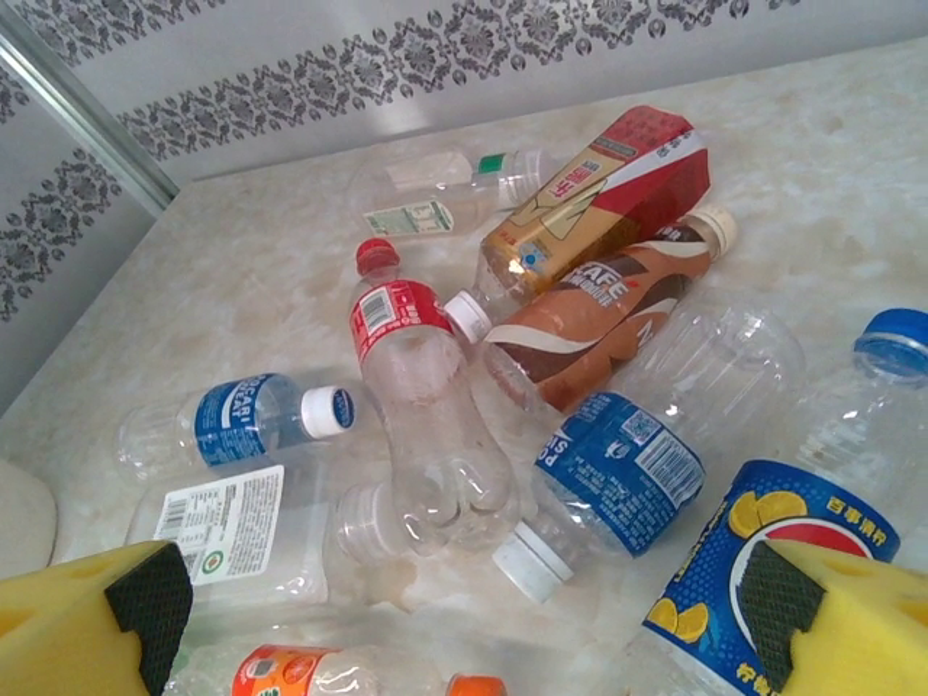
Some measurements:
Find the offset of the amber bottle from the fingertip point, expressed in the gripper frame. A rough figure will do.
8 cm right, 1 cm up and 27 cm forward, relative to the hand.
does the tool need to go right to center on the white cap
Yes.
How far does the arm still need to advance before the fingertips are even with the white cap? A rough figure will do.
The white cap: 11 cm.
